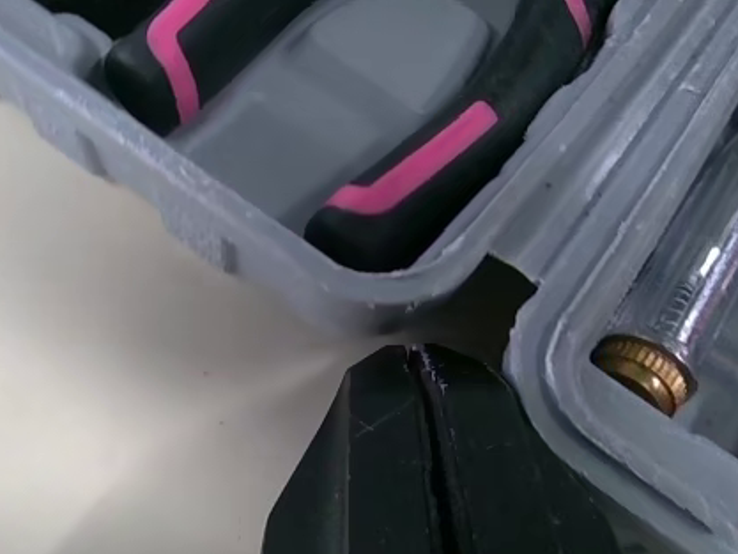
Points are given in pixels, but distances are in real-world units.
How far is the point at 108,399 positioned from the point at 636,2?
10.4 cm

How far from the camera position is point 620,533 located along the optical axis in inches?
3.20

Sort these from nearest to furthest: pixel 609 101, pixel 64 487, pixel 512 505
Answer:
1. pixel 512 505
2. pixel 64 487
3. pixel 609 101

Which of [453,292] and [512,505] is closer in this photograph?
[512,505]

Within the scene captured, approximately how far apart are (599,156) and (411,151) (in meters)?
0.027

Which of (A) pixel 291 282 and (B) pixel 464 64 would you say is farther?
(B) pixel 464 64

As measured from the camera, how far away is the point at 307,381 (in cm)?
9.3

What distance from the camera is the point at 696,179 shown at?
0.365 feet

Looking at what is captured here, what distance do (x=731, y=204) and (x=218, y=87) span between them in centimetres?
8.1

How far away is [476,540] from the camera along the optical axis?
0.189ft

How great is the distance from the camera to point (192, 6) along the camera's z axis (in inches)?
4.03

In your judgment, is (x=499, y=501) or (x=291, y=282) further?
(x=291, y=282)

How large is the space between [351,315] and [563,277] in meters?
0.028

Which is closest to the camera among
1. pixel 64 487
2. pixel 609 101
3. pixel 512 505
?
pixel 512 505

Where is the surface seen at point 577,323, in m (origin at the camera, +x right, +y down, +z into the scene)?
(0.026, 0.006, 0.087)

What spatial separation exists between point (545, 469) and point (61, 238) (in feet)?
0.237

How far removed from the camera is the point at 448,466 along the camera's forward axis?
0.068 m

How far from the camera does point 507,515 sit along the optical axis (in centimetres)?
6.1

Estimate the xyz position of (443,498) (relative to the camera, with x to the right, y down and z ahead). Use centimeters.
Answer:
(0.7, 2.1, 6.5)

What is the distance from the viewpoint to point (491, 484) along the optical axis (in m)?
0.065

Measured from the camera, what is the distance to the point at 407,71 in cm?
11.4

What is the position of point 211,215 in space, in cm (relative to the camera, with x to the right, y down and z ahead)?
(-2.0, -0.8, 8.8)

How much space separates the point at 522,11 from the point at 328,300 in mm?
62
